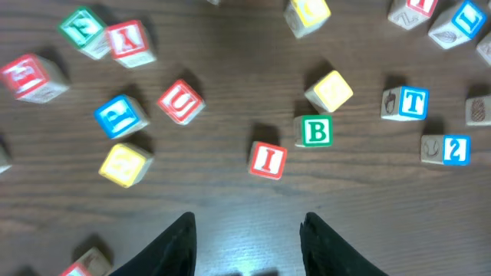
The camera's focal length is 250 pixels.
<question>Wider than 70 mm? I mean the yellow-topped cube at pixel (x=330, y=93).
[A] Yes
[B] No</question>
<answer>[B] No</answer>
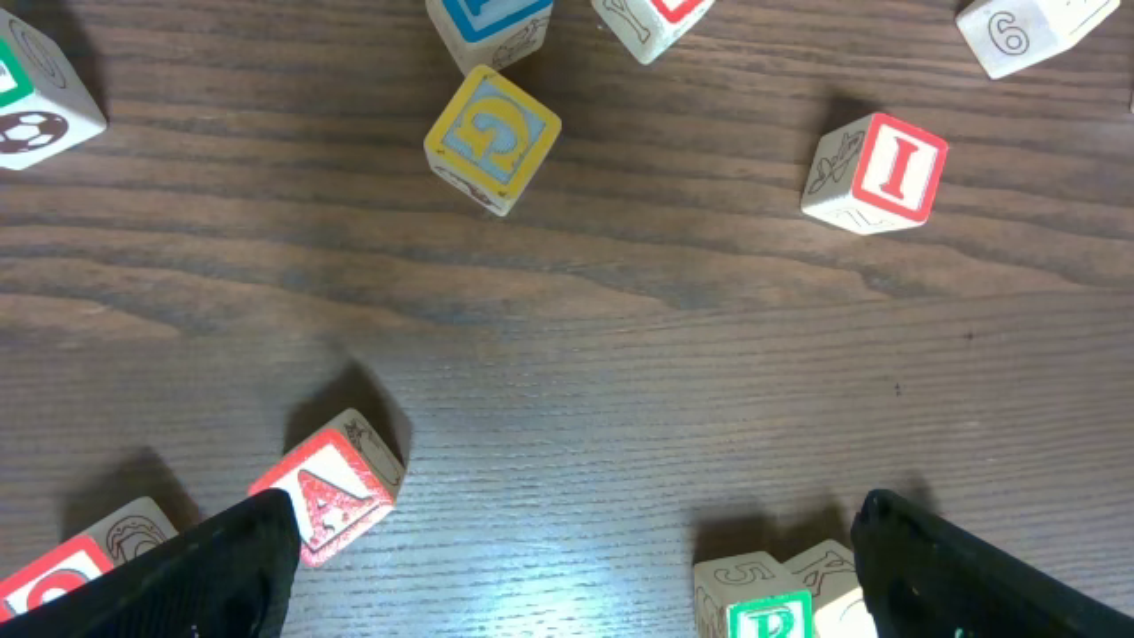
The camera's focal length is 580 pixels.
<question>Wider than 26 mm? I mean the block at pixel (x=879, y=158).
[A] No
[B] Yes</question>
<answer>[B] Yes</answer>
